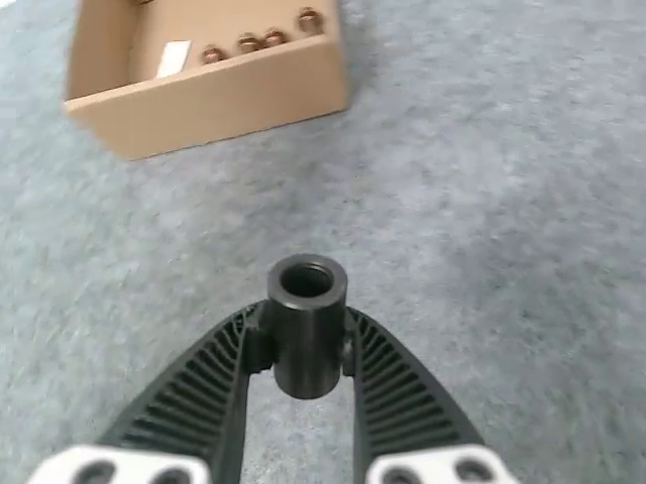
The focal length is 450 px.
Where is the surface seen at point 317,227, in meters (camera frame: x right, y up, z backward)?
(-0.010, 0.010, -0.305)

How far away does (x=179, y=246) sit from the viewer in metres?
0.32

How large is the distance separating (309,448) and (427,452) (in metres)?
0.20

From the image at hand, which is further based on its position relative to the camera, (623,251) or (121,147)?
(121,147)

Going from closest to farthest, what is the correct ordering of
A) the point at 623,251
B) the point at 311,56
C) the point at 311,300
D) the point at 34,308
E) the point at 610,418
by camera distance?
the point at 311,300, the point at 610,418, the point at 623,251, the point at 311,56, the point at 34,308

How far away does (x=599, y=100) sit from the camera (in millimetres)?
296

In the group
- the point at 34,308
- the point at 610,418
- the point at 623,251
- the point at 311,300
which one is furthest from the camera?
the point at 34,308

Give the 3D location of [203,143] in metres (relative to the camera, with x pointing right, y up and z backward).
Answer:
(-0.100, 0.077, -0.354)

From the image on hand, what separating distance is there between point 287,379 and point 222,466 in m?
0.05

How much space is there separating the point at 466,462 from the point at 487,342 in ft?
0.63

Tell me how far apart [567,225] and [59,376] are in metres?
0.34

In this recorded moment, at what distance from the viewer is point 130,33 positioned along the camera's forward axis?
1.349 feet

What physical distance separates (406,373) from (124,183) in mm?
322

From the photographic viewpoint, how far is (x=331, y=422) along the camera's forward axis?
256mm

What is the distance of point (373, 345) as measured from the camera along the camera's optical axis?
0.11m

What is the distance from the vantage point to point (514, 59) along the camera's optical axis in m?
0.32

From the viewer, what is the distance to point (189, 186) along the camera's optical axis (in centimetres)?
34.2

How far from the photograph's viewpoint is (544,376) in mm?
242

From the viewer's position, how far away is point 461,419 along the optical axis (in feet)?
0.28

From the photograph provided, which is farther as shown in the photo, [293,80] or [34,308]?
[34,308]

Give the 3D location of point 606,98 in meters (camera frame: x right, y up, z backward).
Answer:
(0.177, 0.093, -0.295)

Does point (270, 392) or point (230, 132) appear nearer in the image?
point (270, 392)

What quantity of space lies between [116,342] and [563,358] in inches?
10.78
